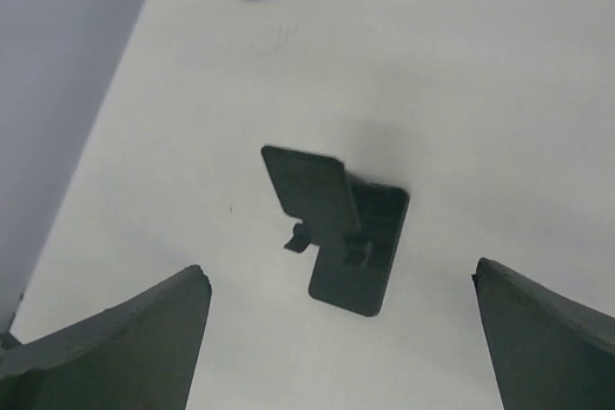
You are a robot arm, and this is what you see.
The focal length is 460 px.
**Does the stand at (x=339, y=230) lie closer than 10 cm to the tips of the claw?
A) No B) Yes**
A

